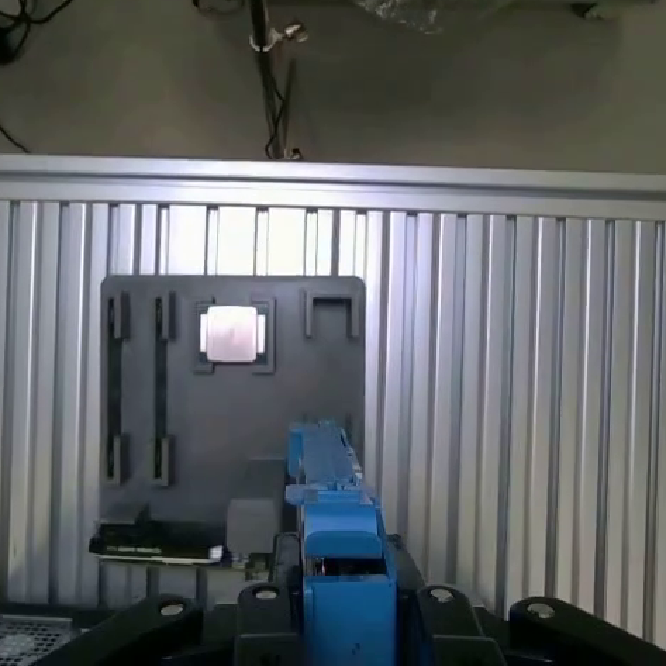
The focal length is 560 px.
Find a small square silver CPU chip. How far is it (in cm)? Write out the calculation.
Pixel: (231, 331)
Endpoints: (200, 334), (264, 334)
Size in the image = 264 - 200 = 64 px
Actual size ≈ 4.7 cm
Depth = focal length * actual size / size in the image = 560 * 4.7 / 64 = 41.1 cm
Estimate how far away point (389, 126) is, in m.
1.303
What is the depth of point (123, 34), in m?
1.302
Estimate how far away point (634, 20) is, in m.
1.330
